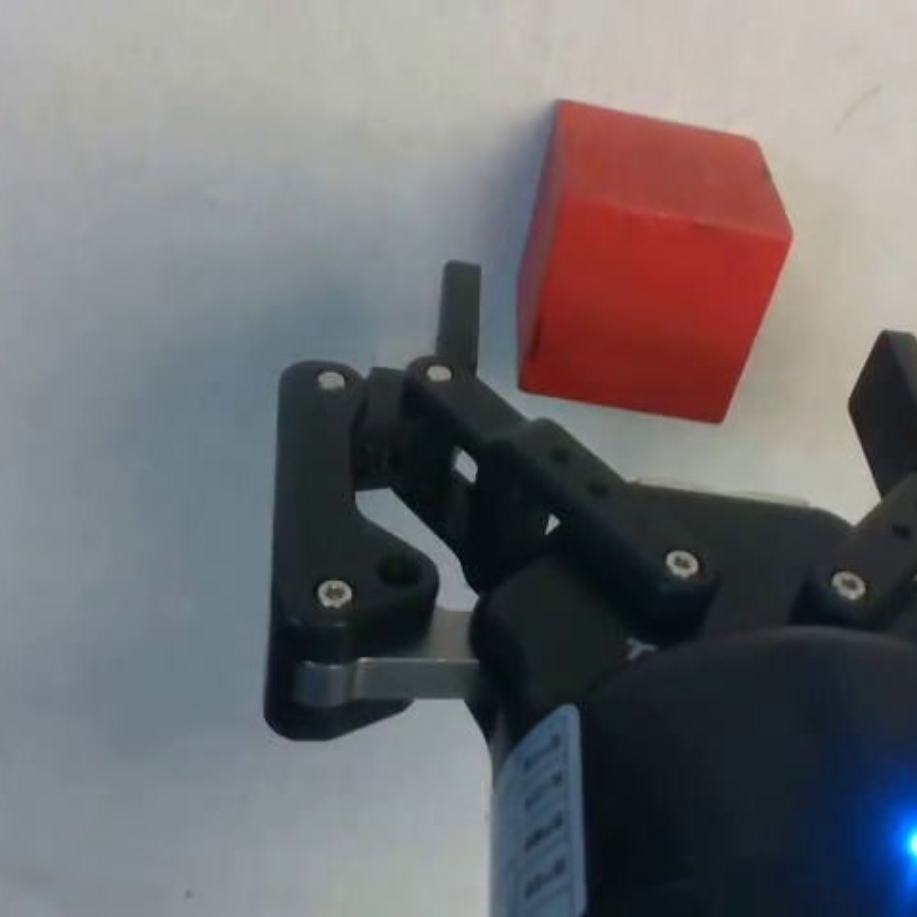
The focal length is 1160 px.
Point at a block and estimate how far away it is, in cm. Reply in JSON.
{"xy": [650, 258], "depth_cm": 24.6}
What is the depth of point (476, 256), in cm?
29.9
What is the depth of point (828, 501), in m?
0.350
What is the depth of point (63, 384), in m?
0.324
